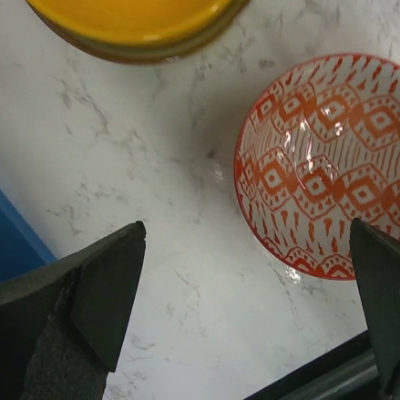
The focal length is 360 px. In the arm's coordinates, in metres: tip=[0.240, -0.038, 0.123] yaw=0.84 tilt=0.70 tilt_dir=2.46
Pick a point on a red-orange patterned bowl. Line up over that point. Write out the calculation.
Red-orange patterned bowl: at (345, 164)
Spot straight below the gripper: (250, 205)
Offset right in the picture ≈ 0.058 m
Offset up in the picture ≈ 0.016 m
Picture right, in the arm's axes = (cos(yaw), sin(yaw)) = (cos(0.84), sin(0.84)) = (0.667, 0.745)
Picture up, in the arm's axes = (-sin(yaw), cos(yaw)) = (-0.745, 0.667)
Move = offset right · picture right + offset up · picture up = 0.058 · (0.667, 0.745) + 0.016 · (-0.745, 0.667) = (0.027, 0.054) m
New position = tip + move = (0.240, -0.038) + (0.027, 0.054) = (0.267, 0.016) m
Length of the move = √(0.027² + 0.054²) = 0.060 m
Already lined up (within 0.02 m)? 0.060 ≥ 0.02, so no
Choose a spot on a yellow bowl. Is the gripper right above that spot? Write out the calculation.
Yellow bowl: at (128, 0)
Spot straight below the gripper: (250, 205)
Offset right in the picture ≈ -0.058 m
Offset up in the picture ≈ 0.101 m
Picture right, in the arm's axes = (cos(yaw), sin(yaw)) = (cos(0.84), sin(0.84)) = (0.667, 0.745)
Picture up, in the arm's axes = (-sin(yaw), cos(yaw)) = (-0.745, 0.667)
Move = offset right · picture right + offset up · picture up = -0.058 · (0.667, 0.745) + 0.101 · (-0.745, 0.667) = (-0.114, 0.024) m
New position = tip + move = (0.240, -0.038) + (-0.114, 0.024) = (0.126, -0.014) m
Length of the move = √((-0.114)² + 0.024²) = 0.116 m
Lined up (within 0.02 m)? 0.116 ≥ 0.02, so no
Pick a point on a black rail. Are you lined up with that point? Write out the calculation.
Black rail: at (318, 377)
Spot straight below the gripper: (250, 205)
Offset right in the picture ≈ 0.052 m
Offset up in the picture ≈ -0.169 m
Picture right, in the arm's axes = (cos(yaw), sin(yaw)) = (cos(0.84), sin(0.84)) = (0.667, 0.745)
Picture up, in the arm's axes = (-sin(yaw), cos(yaw)) = (-0.745, 0.667)
Move = offset right · picture right + offset up · picture up = 0.052 · (0.667, 0.745) + (-0.169) · (-0.745, 0.667) = (0.161, -0.074) m
New position = tip + move = (0.240, -0.038) + (0.161, -0.074) = (0.401, -0.112) m
Length of the move = √(0.161² + (-0.074)²) = 0.177 m
Lined up (within 0.02 m)? 0.177 ≥ 0.02, so no
